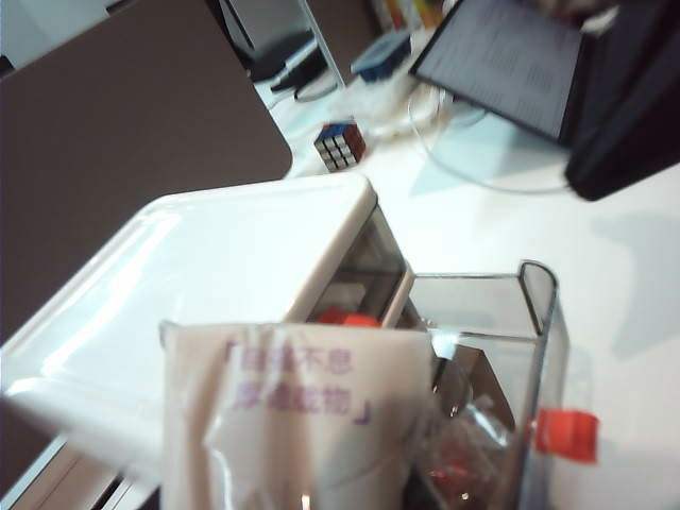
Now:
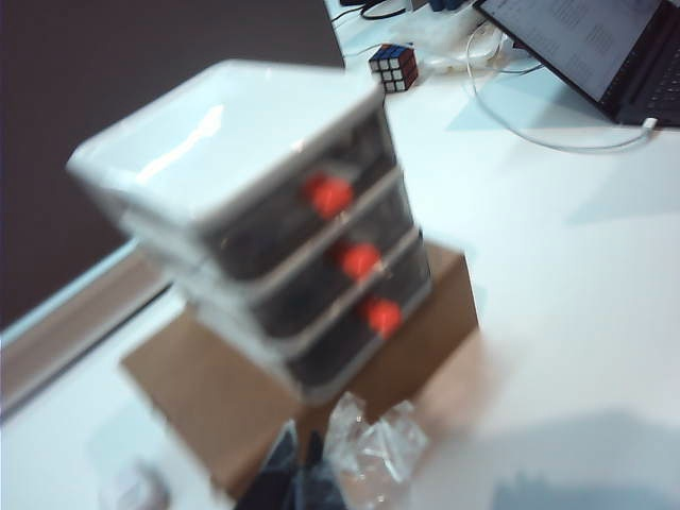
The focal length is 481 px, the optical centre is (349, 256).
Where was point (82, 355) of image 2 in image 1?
out of view
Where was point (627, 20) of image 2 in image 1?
[559, 55]
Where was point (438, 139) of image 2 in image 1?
[404, 207]
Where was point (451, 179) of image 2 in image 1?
[429, 246]
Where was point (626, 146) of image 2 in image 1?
hidden
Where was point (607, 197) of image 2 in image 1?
[600, 234]
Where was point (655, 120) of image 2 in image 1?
hidden
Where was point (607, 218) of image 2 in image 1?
[609, 257]
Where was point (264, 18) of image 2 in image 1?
[199, 125]
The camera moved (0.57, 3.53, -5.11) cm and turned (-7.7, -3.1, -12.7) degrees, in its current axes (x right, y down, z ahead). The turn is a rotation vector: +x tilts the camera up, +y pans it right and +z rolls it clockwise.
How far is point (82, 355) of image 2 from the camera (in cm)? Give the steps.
Match in image 1: out of view, so can't triangulate
Estimated depth ~ 55.8 cm
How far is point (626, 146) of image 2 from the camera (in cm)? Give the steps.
Match in image 1: hidden, so can't triangulate
Estimated depth ~ 54.8 cm
